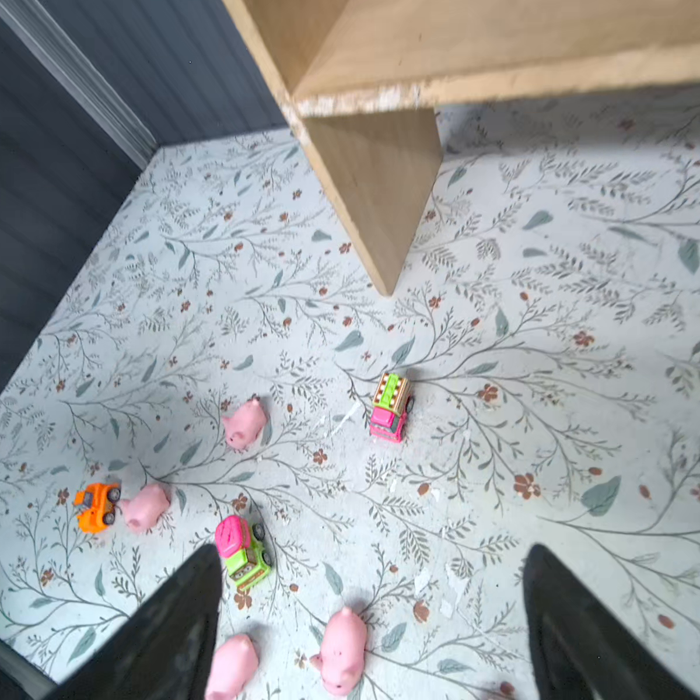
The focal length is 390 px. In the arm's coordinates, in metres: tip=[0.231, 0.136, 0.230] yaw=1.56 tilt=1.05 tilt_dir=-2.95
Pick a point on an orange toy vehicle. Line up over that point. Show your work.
Orange toy vehicle: pixel (99, 497)
Spot straight below the gripper: (476, 583)
Offset right in the image ≈ -0.374 m
Offset up in the image ≈ 0.079 m
Image right, in the arm's axes = (cos(yaw), sin(yaw)) = (cos(1.56), sin(1.56)) = (0.011, 1.000)
Image up, in the arm's axes = (-sin(yaw), cos(yaw)) = (-1.000, 0.011)
Move = offset right · image right + offset up · image up = -0.374 · (0.011, 1.000) + 0.079 · (-1.000, 0.011) = (-0.083, -0.373) m
Goal = tip + move = (0.231, 0.136) + (-0.083, -0.373) = (0.148, -0.237) m
Distance to move = √((-0.083)² + (-0.373)²) = 0.382 m
Lined up before the move (within 0.02 m)? 0.382 ≥ 0.02, so no
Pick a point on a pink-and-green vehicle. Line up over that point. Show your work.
Pink-and-green vehicle: pixel (239, 541)
Spot straight below the gripper: (476, 583)
Offset right in the image ≈ -0.183 m
Offset up in the image ≈ 0.031 m
Image right, in the arm's axes = (cos(yaw), sin(yaw)) = (cos(1.56), sin(1.56)) = (0.011, 1.000)
Image up, in the arm's axes = (-sin(yaw), cos(yaw)) = (-1.000, 0.011)
Move = offset right · image right + offset up · image up = -0.183 · (0.011, 1.000) + 0.031 · (-1.000, 0.011) = (-0.033, -0.183) m
Goal = tip + move = (0.231, 0.136) + (-0.033, -0.183) = (0.198, -0.047) m
Distance to move = √((-0.033)² + (-0.183)²) = 0.186 m
Lined up before the move (within 0.02 m)? 0.186 ≥ 0.02, so no
